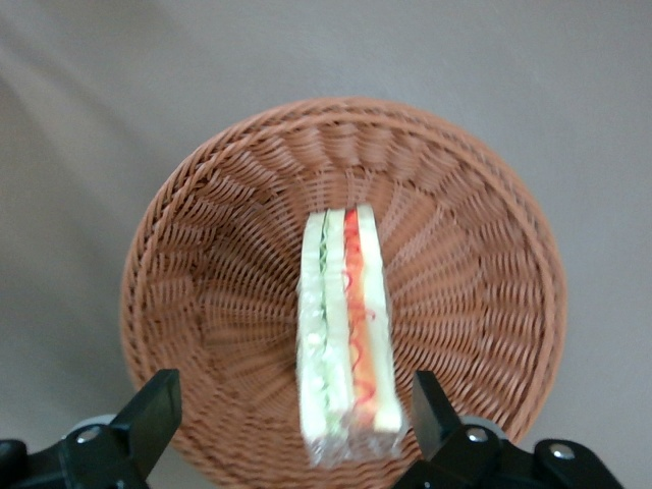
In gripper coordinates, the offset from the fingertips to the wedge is 0.021 metres to the right, 0.002 metres up and 0.050 metres forward.
